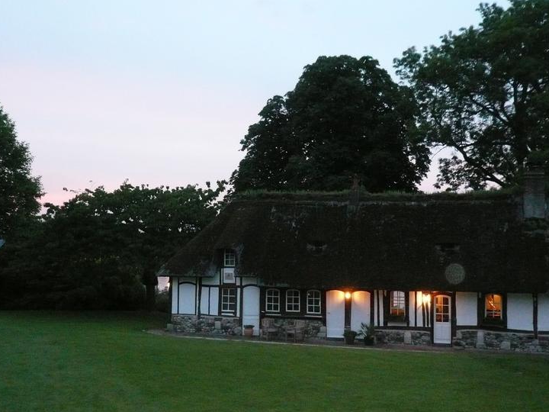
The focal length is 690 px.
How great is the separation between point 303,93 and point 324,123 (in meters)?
2.15

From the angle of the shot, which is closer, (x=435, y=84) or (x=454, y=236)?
(x=454, y=236)

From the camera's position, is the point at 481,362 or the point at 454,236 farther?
the point at 454,236

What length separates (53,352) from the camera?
20.1 m

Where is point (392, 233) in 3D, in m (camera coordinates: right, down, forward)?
(4.69, 1.11, 27.07)

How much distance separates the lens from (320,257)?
26956mm

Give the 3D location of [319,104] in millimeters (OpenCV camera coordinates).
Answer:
(2515, -5582, 37931)

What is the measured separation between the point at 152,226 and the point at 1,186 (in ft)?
32.1

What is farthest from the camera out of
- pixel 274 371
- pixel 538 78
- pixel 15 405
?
pixel 538 78

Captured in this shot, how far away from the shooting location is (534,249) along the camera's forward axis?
80.7ft

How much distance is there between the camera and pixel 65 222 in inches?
1355

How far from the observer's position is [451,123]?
119ft

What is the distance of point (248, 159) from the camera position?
41.1 meters

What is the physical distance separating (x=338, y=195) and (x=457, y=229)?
5.48m

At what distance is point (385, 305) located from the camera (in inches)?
1013

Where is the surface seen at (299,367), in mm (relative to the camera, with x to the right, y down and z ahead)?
(659, 4284, 18136)

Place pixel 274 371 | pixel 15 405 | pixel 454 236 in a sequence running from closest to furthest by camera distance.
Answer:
pixel 15 405, pixel 274 371, pixel 454 236

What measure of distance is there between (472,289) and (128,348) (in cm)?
1195

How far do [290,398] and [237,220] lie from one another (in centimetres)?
1590

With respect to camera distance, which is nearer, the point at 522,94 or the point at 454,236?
the point at 454,236

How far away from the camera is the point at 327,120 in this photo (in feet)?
125

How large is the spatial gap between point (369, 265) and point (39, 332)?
12.6 m

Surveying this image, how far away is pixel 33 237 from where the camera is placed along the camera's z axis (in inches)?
1367
